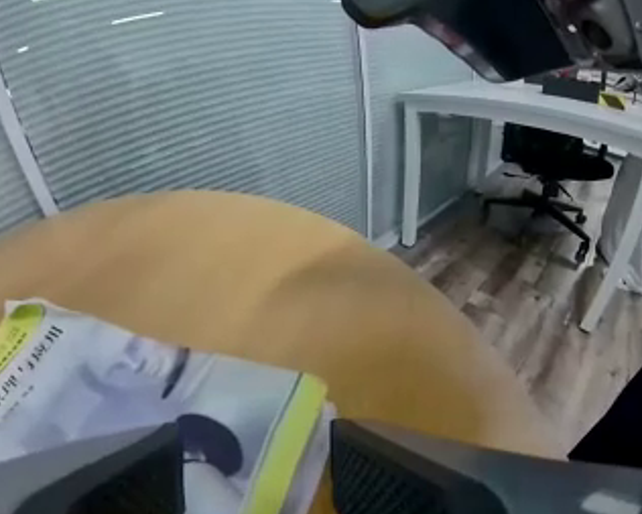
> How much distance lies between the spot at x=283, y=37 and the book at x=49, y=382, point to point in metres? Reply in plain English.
Estimated: 1.03 m.
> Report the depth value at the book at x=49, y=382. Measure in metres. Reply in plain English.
Somewhere near 0.13 m.
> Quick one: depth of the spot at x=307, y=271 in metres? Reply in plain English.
Approximately 0.24 m.
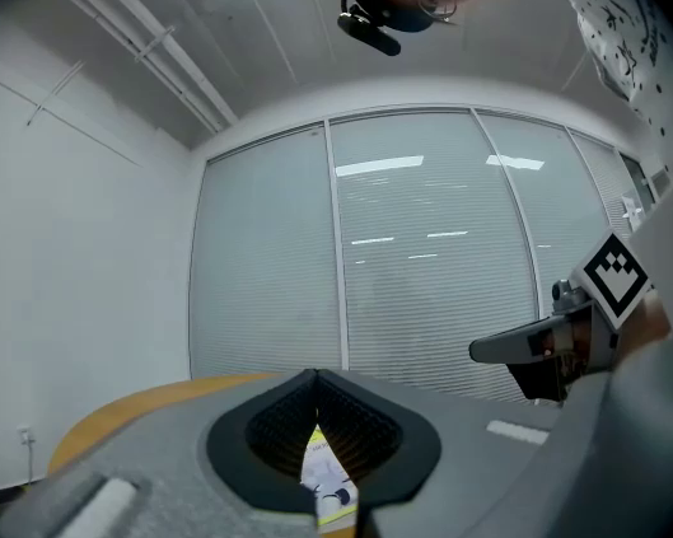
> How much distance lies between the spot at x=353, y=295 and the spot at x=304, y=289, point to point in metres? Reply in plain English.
Estimated: 0.27 m.
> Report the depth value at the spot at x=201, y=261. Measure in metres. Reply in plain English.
Somewhere near 1.20 m.
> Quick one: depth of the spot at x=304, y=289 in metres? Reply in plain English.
Approximately 1.04 m.
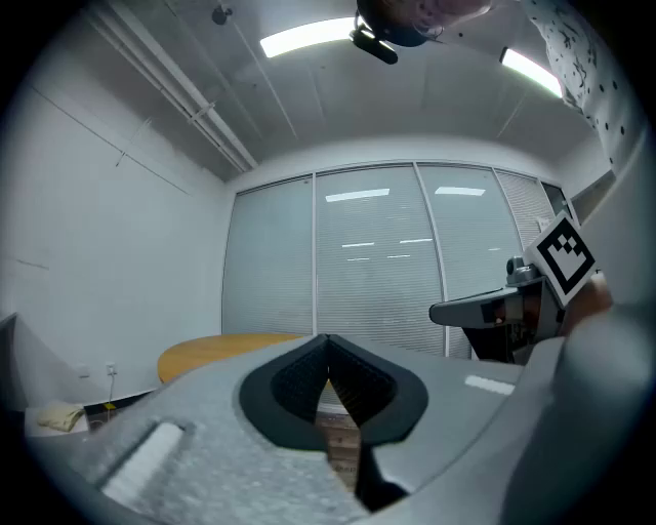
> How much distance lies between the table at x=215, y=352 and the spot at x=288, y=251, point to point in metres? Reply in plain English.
Estimated: 1.05 m.
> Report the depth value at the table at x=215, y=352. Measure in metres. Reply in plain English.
Somewhere near 0.69 m.
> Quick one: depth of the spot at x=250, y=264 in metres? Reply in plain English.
Approximately 1.56 m.
